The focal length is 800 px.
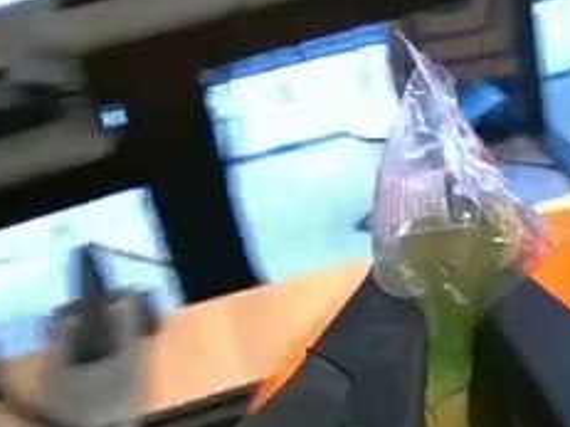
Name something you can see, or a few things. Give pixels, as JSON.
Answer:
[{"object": "silvery-clear candy", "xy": [437, 198]}]

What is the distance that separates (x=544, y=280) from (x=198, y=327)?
0.876ft

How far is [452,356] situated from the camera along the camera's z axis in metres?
0.090

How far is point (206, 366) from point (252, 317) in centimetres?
4.8

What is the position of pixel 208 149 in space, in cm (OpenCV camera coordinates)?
(-6.0, -5.3, 66.2)

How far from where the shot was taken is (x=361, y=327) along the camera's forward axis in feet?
0.266

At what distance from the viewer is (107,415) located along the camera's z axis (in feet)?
1.338

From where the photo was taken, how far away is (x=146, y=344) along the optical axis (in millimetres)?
467

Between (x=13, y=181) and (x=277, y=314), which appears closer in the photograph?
(x=277, y=314)

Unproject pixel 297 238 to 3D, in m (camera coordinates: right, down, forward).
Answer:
(0.041, 0.064, 2.197)

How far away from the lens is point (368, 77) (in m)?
2.880

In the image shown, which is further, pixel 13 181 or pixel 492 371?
pixel 13 181

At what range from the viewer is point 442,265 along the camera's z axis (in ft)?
0.292

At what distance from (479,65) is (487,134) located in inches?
8.70

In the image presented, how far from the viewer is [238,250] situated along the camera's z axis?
701 mm

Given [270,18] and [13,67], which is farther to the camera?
[13,67]

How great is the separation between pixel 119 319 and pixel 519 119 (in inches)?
84.76

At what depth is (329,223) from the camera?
2.216 metres
